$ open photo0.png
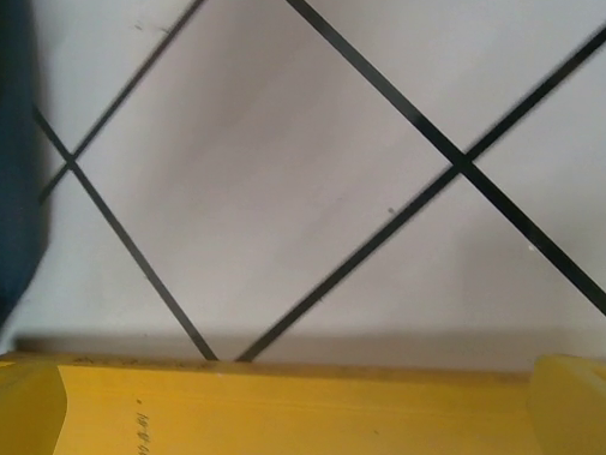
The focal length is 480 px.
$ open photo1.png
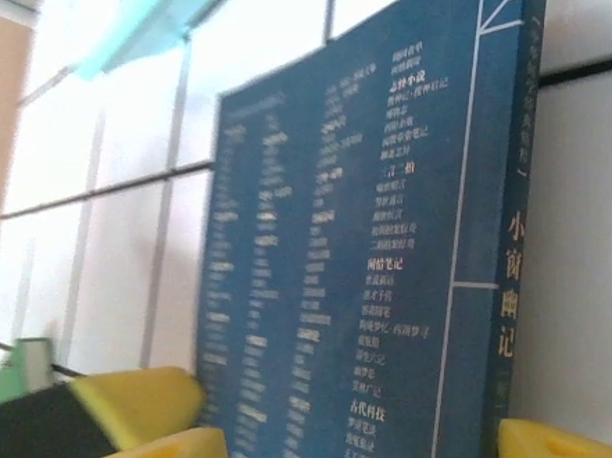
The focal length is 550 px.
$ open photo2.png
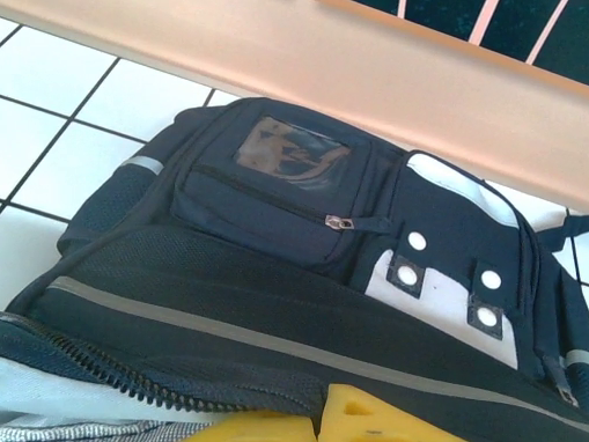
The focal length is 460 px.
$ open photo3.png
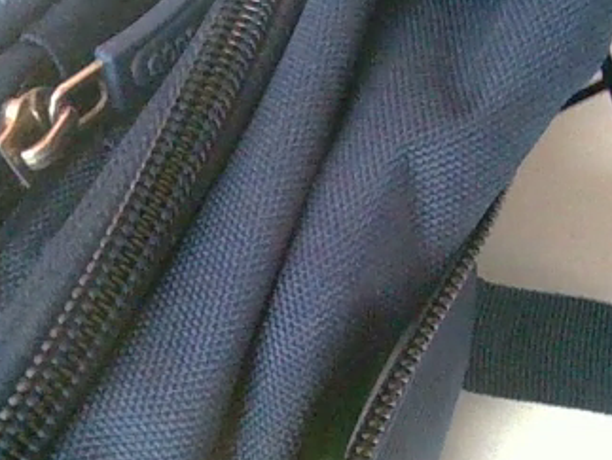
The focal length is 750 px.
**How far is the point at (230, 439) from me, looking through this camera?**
9.5 centimetres

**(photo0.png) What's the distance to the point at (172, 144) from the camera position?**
16.2 centimetres

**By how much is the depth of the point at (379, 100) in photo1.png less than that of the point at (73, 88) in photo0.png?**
4.2 centimetres

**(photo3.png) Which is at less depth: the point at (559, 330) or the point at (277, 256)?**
the point at (277, 256)

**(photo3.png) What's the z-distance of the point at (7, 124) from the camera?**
11.6 centimetres

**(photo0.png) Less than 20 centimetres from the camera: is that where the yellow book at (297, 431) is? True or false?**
true

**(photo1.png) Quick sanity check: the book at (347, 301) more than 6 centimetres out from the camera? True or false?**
true

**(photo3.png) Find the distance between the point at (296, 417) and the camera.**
9.4 centimetres

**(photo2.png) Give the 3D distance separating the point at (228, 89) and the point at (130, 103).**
10.0 centimetres

